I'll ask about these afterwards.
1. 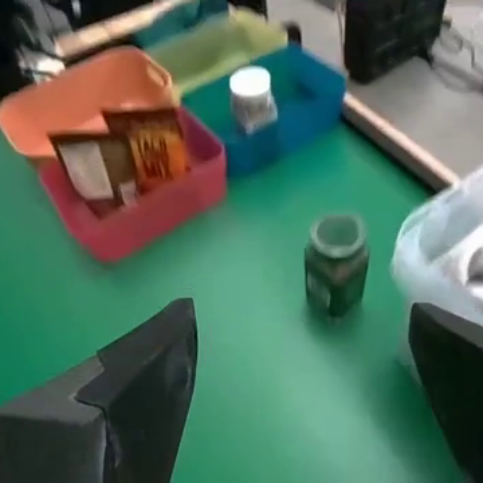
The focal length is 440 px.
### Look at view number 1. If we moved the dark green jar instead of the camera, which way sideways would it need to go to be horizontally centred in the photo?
left

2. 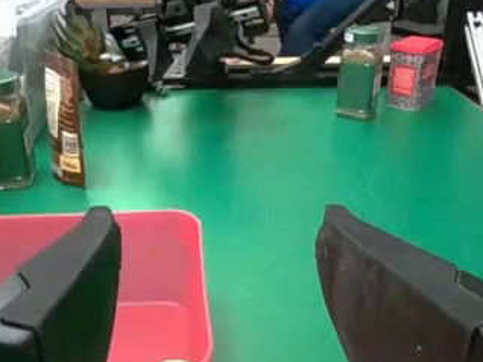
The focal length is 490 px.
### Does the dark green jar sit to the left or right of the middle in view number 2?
left

